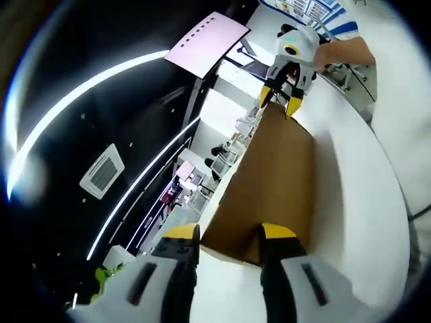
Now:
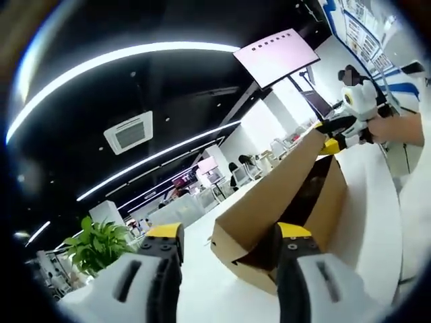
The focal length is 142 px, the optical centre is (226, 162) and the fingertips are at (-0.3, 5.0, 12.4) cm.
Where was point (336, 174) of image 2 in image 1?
[298, 133]
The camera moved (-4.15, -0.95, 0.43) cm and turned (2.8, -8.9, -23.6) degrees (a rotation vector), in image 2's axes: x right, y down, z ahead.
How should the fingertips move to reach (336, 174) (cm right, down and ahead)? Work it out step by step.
Match in image 1: (298, 133)
Lens distortion: too large to triangulate
Estimated depth ~ 23.3 cm
Right of the camera ~ 23.2 cm
Down from the camera ~ 2.5 cm
From the fingertips = (right, down, depth) - fingertips = (23.2, 2.5, 23.3) - (-0.3, 5.0, 12.4) = (23.5, -2.5, 10.9) cm
Is that point where the fingertips would close? no
